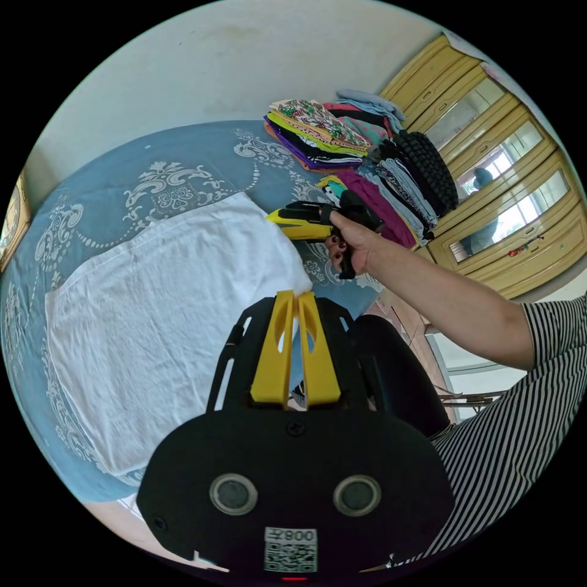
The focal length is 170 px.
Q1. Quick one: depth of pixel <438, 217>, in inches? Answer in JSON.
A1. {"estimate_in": 34.5}

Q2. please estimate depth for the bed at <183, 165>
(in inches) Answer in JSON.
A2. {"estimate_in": 22.1}

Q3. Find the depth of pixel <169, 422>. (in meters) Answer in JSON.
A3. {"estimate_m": 0.292}

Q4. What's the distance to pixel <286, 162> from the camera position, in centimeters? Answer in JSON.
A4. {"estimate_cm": 81.9}

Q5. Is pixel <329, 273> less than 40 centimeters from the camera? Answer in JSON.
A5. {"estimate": false}

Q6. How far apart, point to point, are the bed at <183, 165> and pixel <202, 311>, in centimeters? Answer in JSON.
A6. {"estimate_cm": 73.6}

